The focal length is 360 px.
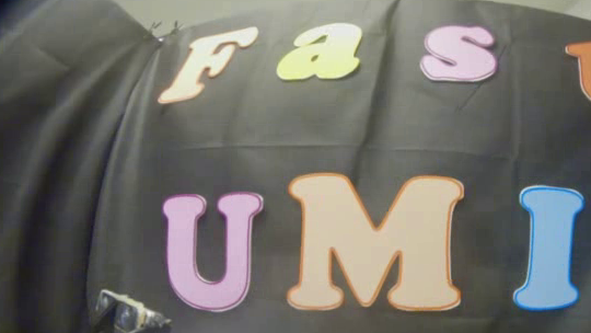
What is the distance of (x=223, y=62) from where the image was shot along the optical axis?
106.2cm

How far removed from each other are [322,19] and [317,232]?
0.757 metres

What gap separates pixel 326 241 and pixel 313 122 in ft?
1.092

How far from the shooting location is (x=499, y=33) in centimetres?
85.2

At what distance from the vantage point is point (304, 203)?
0.779m

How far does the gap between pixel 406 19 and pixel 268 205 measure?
0.725 m

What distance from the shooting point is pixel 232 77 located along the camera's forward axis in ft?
3.347

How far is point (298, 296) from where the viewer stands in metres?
0.709

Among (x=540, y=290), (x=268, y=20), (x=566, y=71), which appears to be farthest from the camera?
(x=268, y=20)

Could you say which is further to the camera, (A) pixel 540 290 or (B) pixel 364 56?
(B) pixel 364 56

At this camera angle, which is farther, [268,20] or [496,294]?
[268,20]

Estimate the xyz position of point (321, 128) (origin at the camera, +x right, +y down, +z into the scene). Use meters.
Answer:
(0.057, -0.102, 0.851)

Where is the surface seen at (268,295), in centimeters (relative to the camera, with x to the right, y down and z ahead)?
(-7.3, 31.0, 73.4)

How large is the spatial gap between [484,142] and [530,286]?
38.9cm

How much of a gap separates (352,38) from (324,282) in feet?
2.462

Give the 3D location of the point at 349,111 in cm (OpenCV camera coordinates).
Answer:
(12.2, -15.3, 84.9)

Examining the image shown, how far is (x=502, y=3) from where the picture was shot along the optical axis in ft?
2.995

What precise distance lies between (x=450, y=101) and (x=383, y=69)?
0.207 m

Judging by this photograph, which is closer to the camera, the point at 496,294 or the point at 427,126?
the point at 496,294

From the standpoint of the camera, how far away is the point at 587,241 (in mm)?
566

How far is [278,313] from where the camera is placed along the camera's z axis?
28.05 inches

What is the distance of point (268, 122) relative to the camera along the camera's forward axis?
35.73 inches

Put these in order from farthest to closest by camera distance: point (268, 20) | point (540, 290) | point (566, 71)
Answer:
1. point (268, 20)
2. point (566, 71)
3. point (540, 290)
